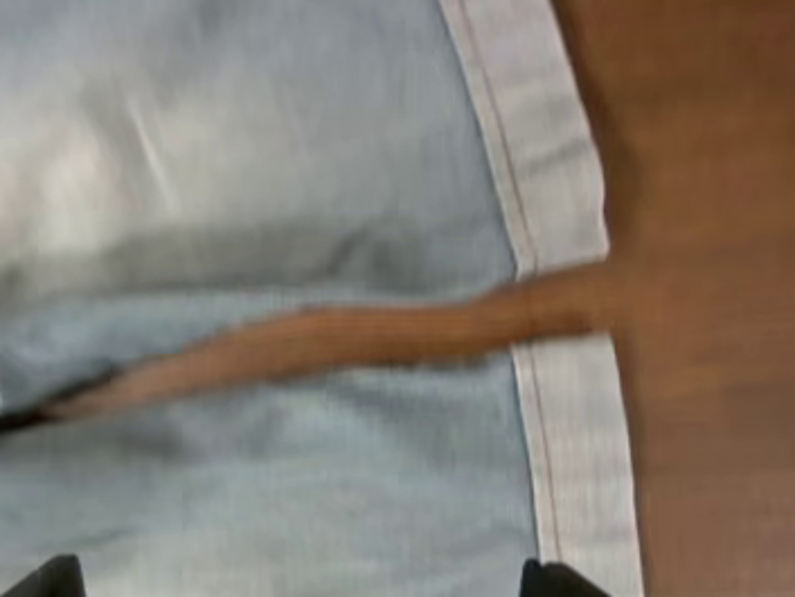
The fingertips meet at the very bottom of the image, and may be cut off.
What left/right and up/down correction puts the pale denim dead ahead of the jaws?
12.2 centimeters left and 1.4 centimeters up
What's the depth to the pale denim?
29.2 centimeters
